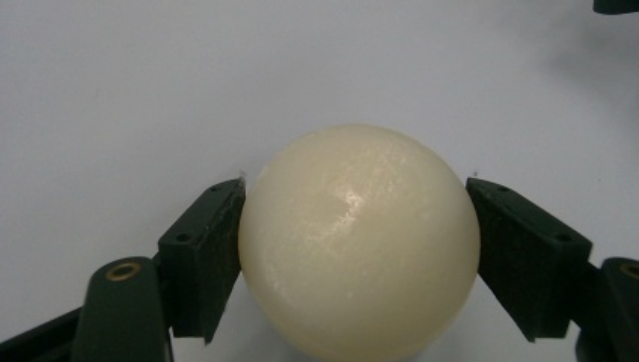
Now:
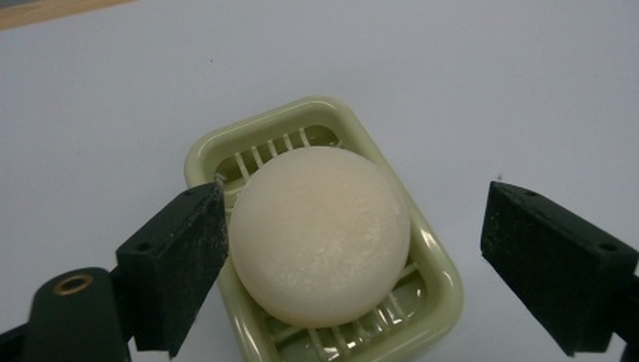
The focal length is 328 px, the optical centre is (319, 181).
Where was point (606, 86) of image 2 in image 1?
[189, 64]
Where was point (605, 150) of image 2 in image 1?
[165, 147]
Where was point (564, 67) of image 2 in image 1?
[146, 51]
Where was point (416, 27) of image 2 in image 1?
out of view
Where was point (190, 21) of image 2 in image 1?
out of view
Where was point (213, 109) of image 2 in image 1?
out of view
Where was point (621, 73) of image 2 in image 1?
[210, 43]
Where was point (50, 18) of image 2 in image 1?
out of view
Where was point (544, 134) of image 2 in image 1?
[95, 149]
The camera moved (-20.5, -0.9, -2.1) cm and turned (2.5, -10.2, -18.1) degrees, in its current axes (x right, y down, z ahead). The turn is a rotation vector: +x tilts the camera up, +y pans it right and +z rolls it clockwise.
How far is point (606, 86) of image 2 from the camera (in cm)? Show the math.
In image 1: (189, 64)
Lens distortion: small
With the camera's turn undone = (189, 64) rotated by (-2.5, 10.2, 18.1) degrees = (291, 61)
Disparity in x = 291 - 606 = -315 px
Pixels from centre = 291 - 319 = -28 px
Depth = (focal length · move right - pixels from centre · move ahead) / disparity = (328 · (-20.5) - (-28) · (-2.1)) / (-315) = (-6724 - 58.8) / (-315) = -6782.8 / (-315) = 21.5 cm
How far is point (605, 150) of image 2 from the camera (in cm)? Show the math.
In image 1: (165, 147)
Lens distortion: small
With the camera's turn undone = (165, 147) rotated by (-2.5, 10.2, 18.1) degrees = (246, 129)
Disparity in x = 246 - 605 = -359 px
Pixels from centre = 246 - 319 = -73 px
Depth = (focal length · move right - pixels from centre · move ahead) / disparity = (328 · (-20.5) - (-73) · (-2.1)) / (-359) = (-6724 - 153.3) / (-359) = -6877.3 / (-359) = 19.2 cm
